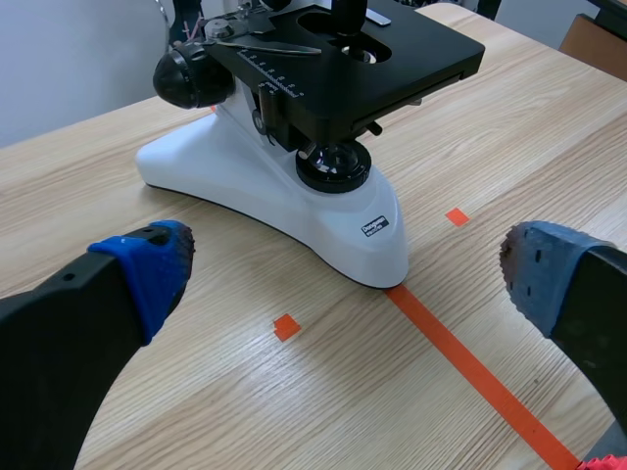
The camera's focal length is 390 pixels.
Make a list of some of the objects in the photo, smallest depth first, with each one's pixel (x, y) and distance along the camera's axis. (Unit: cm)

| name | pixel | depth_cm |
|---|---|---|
| white and black microscope | [294, 85] | 21.4 |
| orange tape strip | [549, 447] | 27.3 |
| orange tape strip | [286, 327] | 32.4 |
| orange tape square | [456, 215] | 40.4 |
| brown cardboard box | [585, 41] | 89.2 |

